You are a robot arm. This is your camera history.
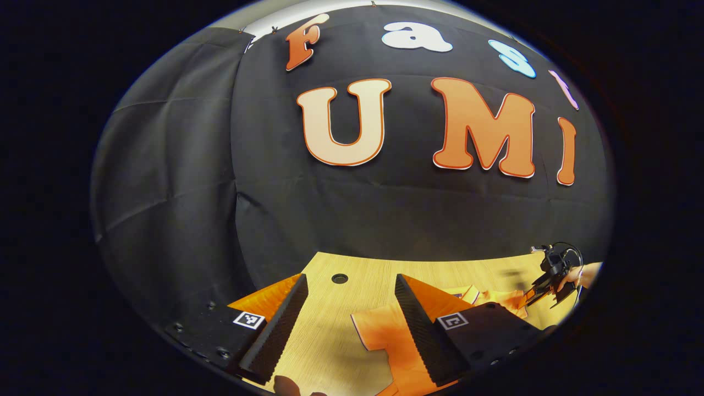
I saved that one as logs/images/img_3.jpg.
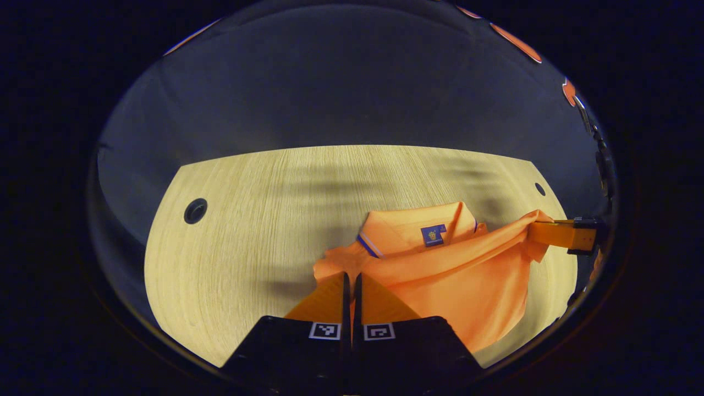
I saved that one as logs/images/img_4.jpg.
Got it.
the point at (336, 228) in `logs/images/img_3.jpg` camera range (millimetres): 672
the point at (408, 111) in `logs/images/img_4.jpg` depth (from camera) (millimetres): 248
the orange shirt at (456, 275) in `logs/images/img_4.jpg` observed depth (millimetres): 173
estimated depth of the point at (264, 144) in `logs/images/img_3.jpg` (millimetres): 566
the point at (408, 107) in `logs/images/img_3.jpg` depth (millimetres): 417
